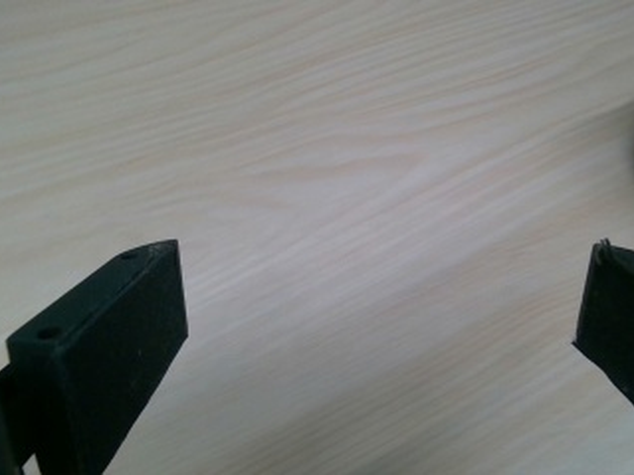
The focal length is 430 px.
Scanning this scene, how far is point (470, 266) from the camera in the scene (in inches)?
6.20

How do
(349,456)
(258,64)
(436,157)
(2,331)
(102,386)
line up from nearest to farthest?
(102,386) → (349,456) → (2,331) → (436,157) → (258,64)

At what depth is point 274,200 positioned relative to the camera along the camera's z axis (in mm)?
175

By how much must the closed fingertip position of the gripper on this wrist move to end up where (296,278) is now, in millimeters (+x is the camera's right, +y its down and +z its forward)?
(-24, 7, 43)

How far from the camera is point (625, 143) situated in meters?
0.192

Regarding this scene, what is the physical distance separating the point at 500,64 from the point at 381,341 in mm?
171

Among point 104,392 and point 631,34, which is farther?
point 631,34

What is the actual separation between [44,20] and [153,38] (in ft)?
0.211

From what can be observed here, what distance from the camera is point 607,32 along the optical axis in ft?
0.798

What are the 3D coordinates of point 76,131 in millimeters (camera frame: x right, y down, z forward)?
(-107, -47, 197)

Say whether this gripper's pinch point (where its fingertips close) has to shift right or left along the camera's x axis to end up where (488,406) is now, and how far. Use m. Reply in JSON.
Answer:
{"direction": "right", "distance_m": 0.037}

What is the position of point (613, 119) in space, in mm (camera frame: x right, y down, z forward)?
(145, -58, 201)

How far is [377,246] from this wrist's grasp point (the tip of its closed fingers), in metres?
0.051

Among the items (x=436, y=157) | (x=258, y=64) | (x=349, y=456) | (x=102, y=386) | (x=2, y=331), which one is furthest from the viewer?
(x=258, y=64)

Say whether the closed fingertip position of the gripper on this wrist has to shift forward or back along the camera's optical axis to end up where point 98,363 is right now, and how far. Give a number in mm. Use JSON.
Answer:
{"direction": "back", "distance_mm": 46}

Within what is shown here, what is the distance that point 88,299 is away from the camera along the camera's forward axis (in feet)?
0.229

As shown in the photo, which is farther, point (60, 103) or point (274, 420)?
point (60, 103)

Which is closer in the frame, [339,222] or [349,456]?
[349,456]

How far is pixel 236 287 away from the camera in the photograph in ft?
0.504

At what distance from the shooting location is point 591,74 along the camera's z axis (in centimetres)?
22.1

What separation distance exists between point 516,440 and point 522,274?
2.31 inches

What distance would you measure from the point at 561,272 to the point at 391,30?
6.48 inches

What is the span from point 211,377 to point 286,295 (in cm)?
3.6

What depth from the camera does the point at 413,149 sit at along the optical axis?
0.190 meters

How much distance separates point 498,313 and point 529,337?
0.013m

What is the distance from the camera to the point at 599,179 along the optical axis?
0.180 meters

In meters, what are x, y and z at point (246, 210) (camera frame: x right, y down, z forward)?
(-0.028, -0.011, 0.172)
